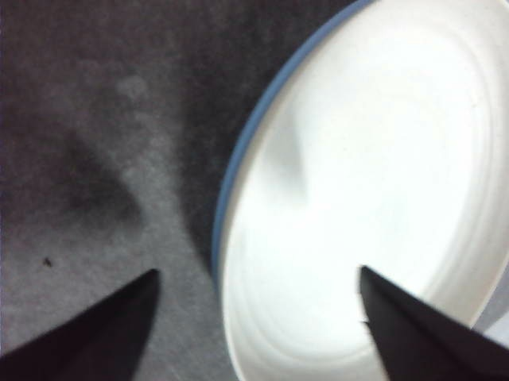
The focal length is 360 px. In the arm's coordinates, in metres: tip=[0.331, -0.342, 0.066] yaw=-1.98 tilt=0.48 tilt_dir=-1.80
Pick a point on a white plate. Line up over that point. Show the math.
White plate: at (366, 182)
Where the gripper would land: (232, 247)
Gap right in the image ≈ 0.072 m
Gap up in the image ≈ 0.017 m
Image right, in the arm's axes = (cos(yaw), sin(yaw)) = (cos(-1.98), sin(-1.98)) = (-0.398, -0.917)
Image up, in the arm's axes = (-sin(yaw), cos(yaw)) = (0.917, -0.398)
Move = gap right × image right + gap up × image up = 0.072 × (-0.398, -0.917) + 0.017 × (0.917, -0.398) = (-0.013, -0.073) m
Goal = tip + move = (0.331, -0.342) + (-0.013, -0.073) = (0.318, -0.415) m
Distance to move = √((-0.013)² + (-0.073)²) = 0.074 m
Already lined up (within 0.02 m)? 0.074 ≥ 0.02, so no
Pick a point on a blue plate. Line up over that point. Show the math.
Blue plate: at (238, 159)
Where the gripper would land: (232, 247)
Gap right in the image ≈ -0.002 m
Gap up in the image ≈ 0.038 m
Image right, in the arm's axes = (cos(yaw), sin(yaw)) = (cos(-1.98), sin(-1.98)) = (-0.398, -0.917)
Image up, in the arm's axes = (-sin(yaw), cos(yaw)) = (0.917, -0.398)
Move = gap right × image right + gap up × image up = -0.002 × (-0.398, -0.917) + 0.038 × (0.917, -0.398) = (0.036, -0.013) m
Goal = tip + move = (0.331, -0.342) + (0.036, -0.013) = (0.367, -0.355) m
Distance to move = √(0.036² + (-0.013)²) = 0.038 m
Already lined up (within 0.02 m)? 0.038 ≥ 0.02, so no
